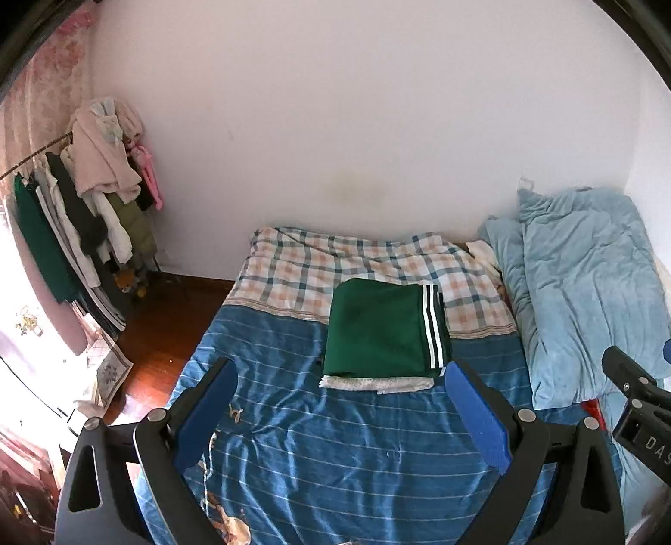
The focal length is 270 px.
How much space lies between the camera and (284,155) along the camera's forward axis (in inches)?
42.00

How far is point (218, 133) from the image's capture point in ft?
3.35

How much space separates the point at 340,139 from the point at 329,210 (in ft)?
1.12

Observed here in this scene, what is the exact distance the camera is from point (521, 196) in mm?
968

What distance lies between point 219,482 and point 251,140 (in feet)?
4.13

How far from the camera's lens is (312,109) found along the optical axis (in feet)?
3.03

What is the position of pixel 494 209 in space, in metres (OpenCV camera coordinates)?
(0.750, -0.305, 1.056)

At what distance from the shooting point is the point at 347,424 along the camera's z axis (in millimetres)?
600

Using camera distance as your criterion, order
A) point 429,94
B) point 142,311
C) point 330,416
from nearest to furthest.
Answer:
point 330,416, point 429,94, point 142,311

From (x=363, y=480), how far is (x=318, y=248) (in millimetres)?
951

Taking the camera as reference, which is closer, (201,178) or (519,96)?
(519,96)

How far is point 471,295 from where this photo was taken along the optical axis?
88.3 cm

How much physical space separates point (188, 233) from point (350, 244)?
1.01 meters

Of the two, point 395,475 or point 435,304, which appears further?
point 435,304

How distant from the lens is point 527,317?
0.76m

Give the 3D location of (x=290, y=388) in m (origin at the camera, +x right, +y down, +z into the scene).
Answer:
(-0.129, 0.325, 0.676)

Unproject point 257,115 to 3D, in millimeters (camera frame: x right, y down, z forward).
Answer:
(-340, -685, 956)

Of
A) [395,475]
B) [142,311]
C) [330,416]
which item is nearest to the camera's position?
[395,475]

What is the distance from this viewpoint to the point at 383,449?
0.54 m

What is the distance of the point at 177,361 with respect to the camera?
3.903 ft

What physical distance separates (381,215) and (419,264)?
0.971ft

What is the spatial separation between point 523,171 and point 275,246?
121.2cm
